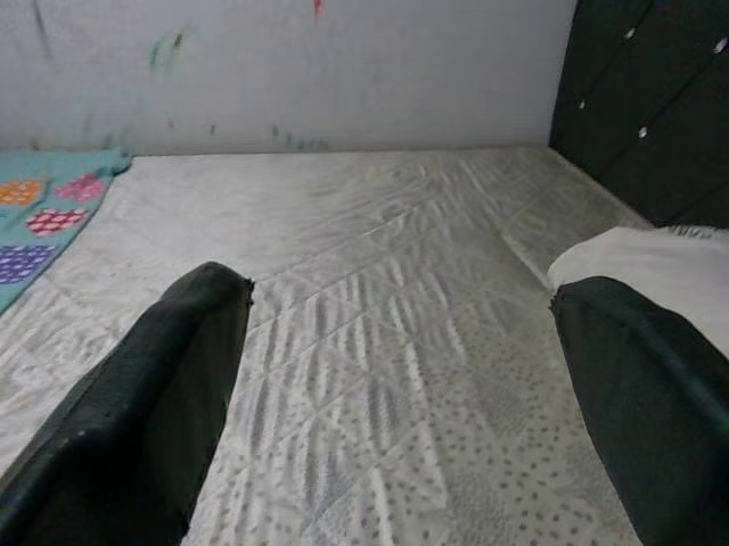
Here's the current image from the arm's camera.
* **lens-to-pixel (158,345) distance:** 3 inches
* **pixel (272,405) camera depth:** 23 inches
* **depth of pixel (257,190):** 45 inches
